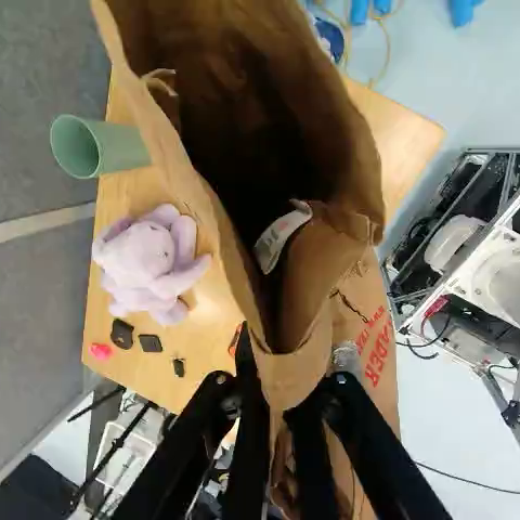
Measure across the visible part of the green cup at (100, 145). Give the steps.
Real size ~ 8.2 cm
Endpoints: (100, 120), (100, 174)
Size in the image = 174 - 120 = 54 px
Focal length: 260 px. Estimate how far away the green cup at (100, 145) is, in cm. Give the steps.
Depth = focal length * real size / size in the image = 260 * 8.2 / 54 = 39.5 cm
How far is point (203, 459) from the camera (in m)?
0.10
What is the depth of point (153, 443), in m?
1.12
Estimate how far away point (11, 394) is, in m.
0.68
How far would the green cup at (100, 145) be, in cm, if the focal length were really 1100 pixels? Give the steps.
Depth = focal length * real size / size in the image = 1100 * 8.2 / 54 = 167.0 cm
